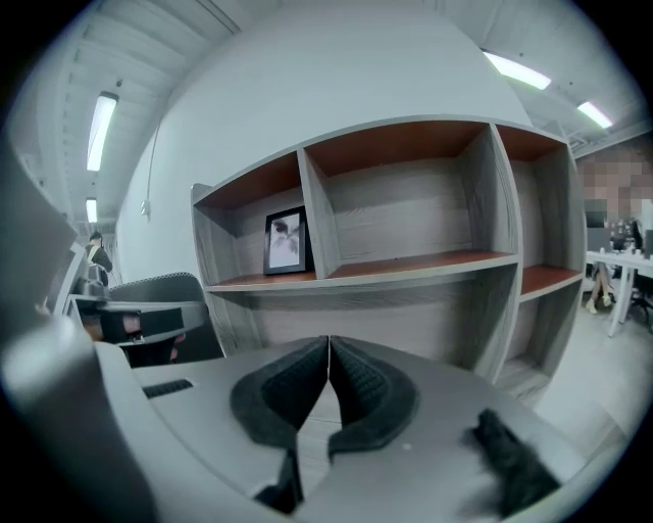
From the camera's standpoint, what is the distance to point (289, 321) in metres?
0.411

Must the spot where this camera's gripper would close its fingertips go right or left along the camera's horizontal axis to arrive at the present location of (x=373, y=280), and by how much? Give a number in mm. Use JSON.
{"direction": "right", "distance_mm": 66}

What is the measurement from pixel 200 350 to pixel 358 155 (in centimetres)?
69.2

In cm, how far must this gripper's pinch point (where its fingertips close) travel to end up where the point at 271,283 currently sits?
16.9

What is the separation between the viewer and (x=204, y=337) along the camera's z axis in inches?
15.63

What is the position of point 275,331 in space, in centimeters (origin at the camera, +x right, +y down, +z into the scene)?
(-16.4, 21.4, 43.1)

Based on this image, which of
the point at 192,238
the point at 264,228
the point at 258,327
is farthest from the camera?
the point at 192,238

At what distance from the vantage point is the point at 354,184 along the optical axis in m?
0.315

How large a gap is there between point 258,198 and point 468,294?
56.6 cm

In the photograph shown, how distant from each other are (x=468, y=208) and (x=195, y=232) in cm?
61.8

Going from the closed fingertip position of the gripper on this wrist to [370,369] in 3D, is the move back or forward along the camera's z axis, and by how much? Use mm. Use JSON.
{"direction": "back", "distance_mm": 41}

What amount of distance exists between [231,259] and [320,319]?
30.4 centimetres

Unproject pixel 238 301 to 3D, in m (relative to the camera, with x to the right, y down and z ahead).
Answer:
(-0.266, 0.118, 0.400)

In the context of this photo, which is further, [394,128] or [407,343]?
[407,343]

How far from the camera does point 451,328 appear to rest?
0.293m

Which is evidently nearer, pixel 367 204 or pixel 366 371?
pixel 366 371

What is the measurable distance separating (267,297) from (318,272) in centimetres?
26.9

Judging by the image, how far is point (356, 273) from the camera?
0.231m

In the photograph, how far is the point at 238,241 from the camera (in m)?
0.425

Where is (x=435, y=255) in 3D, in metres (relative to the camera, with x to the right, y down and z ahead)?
(0.204, -0.010, 0.265)

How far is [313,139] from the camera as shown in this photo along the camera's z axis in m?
0.196

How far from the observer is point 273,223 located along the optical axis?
36.3cm

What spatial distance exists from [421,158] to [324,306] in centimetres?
40.6

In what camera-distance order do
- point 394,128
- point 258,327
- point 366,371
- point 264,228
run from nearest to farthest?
point 366,371
point 394,128
point 264,228
point 258,327

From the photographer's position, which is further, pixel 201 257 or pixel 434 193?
pixel 201 257

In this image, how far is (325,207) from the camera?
0.913 feet

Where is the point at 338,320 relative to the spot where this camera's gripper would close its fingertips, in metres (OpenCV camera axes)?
(0.027, 0.095, 0.263)
